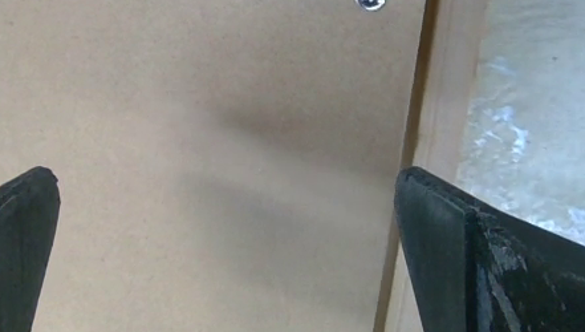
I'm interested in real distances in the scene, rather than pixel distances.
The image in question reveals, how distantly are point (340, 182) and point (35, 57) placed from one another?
0.142m

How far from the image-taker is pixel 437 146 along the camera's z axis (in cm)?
22.7

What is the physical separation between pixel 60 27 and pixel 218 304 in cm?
14.3

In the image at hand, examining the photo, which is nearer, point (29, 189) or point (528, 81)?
point (29, 189)

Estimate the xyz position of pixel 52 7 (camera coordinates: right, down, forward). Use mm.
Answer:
(-101, -67, 229)

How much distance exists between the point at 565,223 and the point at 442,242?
12.9 centimetres

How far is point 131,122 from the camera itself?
24.3 cm

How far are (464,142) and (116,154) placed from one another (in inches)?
5.70

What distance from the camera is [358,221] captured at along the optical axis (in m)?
0.244

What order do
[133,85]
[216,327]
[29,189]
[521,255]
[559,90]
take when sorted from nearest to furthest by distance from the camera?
[521,255] < [29,189] < [559,90] < [133,85] < [216,327]

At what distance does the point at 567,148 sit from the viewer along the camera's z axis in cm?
22.0

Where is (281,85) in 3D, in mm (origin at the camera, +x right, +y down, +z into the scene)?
(-5, -32, 228)

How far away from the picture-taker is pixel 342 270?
0.834ft

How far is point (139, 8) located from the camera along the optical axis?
22.4cm

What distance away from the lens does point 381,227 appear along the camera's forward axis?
0.244 metres

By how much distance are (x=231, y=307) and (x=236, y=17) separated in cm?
13.2

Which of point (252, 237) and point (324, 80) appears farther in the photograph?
point (252, 237)

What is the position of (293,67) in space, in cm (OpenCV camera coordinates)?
(0.0, -3.9, 22.4)

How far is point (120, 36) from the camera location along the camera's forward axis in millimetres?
229

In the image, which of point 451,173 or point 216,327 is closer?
point 451,173

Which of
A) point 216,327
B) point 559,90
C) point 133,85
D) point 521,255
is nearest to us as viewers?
point 521,255

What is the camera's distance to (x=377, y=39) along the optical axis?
0.215m

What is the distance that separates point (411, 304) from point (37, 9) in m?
0.202
